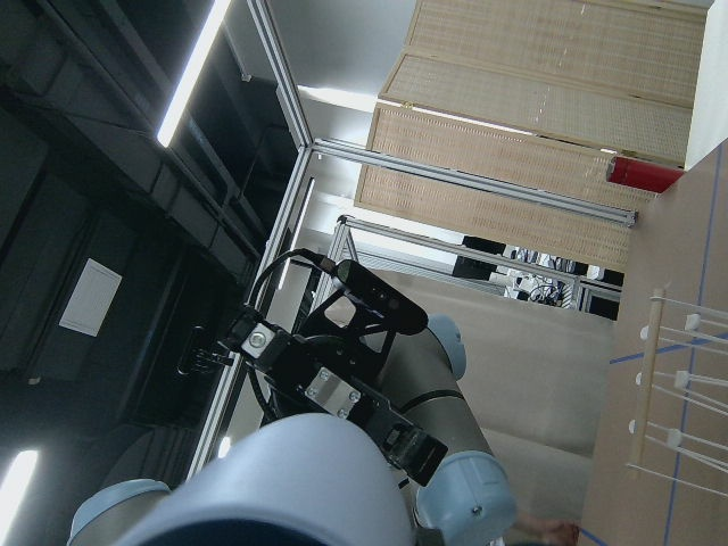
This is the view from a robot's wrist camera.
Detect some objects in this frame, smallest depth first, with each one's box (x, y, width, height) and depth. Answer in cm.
- white paper sheet: [686, 0, 42, 169]; 130.0 cm
- woven bamboo blind: [369, 106, 284, 104]; 181.3 cm
- woven bamboo blind: [356, 166, 273, 105]; 189.3 cm
- woven bamboo blind: [381, 52, 311, 113]; 190.3 cm
- woven bamboo blind: [408, 0, 297, 108]; 207.0 cm

